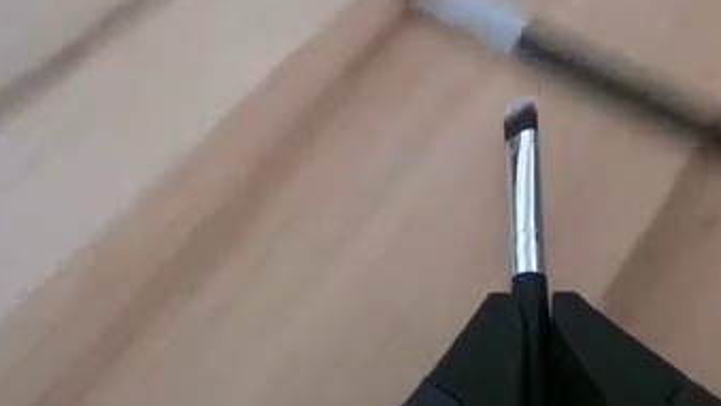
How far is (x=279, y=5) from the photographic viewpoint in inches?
7.20

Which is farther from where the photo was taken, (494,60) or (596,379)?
(494,60)

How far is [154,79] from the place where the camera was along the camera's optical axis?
0.577ft

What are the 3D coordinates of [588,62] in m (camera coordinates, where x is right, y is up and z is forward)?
(0.052, 0.032, 0.152)

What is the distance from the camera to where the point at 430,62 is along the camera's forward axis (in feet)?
0.530

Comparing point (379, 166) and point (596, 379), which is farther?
point (379, 166)

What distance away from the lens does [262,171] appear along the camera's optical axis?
15.3 centimetres

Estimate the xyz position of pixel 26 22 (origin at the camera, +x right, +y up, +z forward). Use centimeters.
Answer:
(-8.6, 4.7, 19.7)

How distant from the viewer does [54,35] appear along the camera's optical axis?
0.192 metres

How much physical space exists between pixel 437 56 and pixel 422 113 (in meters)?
0.018

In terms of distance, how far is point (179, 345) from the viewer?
13.4cm

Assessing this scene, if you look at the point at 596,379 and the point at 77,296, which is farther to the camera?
the point at 77,296

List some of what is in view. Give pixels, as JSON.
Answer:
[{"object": "silver ferrule", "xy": [530, 266]}]

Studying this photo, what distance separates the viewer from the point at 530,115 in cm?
14.5

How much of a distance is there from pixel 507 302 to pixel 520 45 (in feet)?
0.263

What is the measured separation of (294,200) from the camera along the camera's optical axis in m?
0.147

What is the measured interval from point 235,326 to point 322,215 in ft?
0.090
